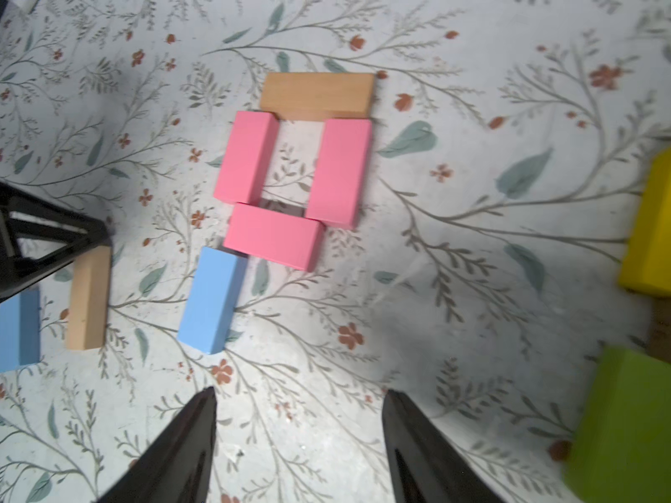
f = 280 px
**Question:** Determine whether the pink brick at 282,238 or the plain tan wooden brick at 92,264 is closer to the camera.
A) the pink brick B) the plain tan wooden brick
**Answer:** A

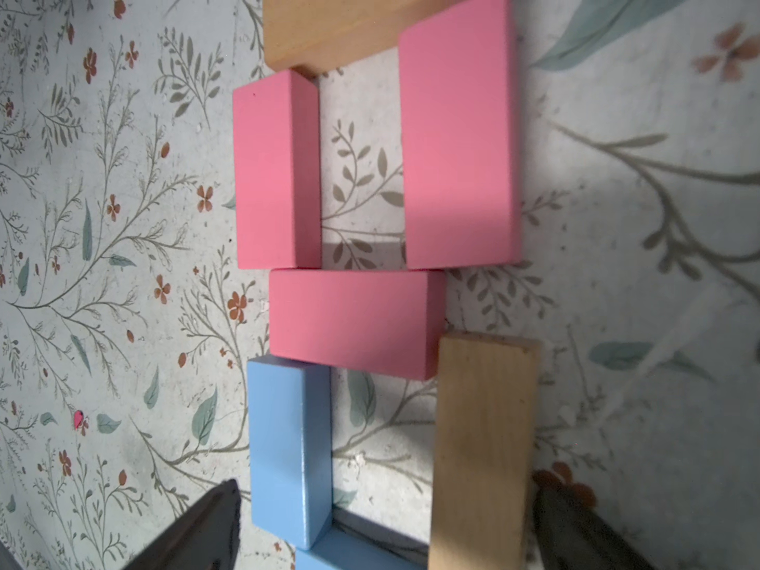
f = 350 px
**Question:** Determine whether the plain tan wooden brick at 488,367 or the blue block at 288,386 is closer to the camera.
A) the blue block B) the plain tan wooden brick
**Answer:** B

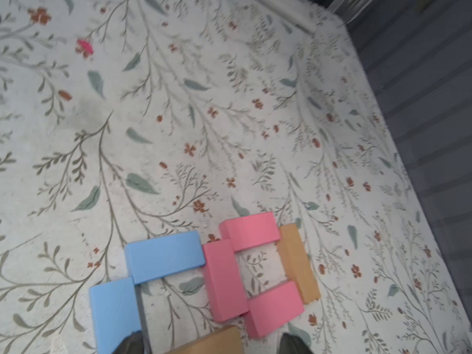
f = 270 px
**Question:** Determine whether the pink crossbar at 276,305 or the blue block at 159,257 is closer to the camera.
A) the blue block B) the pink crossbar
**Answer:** A

